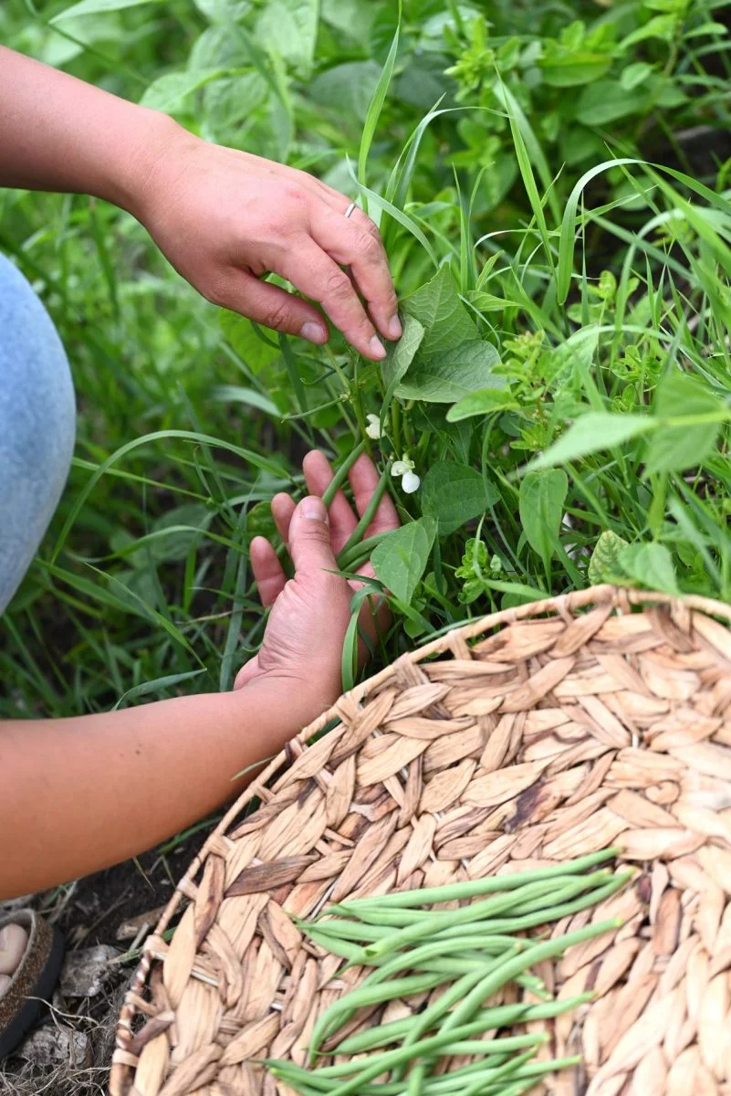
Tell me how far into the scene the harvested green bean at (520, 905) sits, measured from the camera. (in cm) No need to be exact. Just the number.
79
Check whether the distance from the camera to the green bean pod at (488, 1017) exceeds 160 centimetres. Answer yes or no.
No.
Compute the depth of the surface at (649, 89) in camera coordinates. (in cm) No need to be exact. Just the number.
112
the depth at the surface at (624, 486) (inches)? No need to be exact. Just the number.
34
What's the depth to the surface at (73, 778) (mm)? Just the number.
810
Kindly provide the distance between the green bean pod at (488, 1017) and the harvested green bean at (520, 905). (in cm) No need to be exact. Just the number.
5
